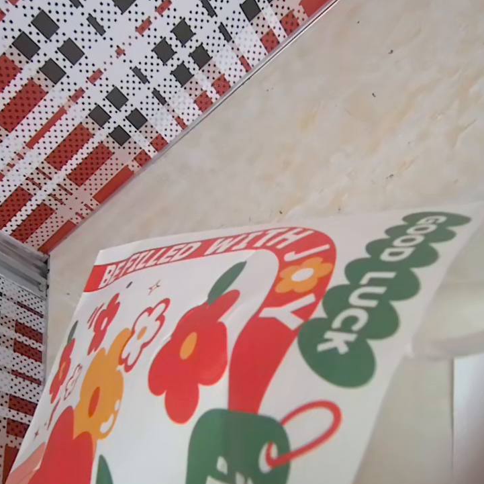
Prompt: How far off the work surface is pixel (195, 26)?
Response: roughly 61 millimeters

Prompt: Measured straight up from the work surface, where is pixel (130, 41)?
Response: roughly 98 millimeters

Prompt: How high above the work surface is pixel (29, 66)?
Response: roughly 152 millimeters

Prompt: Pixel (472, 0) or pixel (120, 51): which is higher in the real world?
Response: pixel (120, 51)

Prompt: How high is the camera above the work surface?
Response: roughly 270 millimeters

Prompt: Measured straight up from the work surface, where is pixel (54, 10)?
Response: roughly 169 millimeters

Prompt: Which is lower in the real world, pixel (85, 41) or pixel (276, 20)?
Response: pixel (276, 20)

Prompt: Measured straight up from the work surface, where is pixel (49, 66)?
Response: roughly 139 millimeters

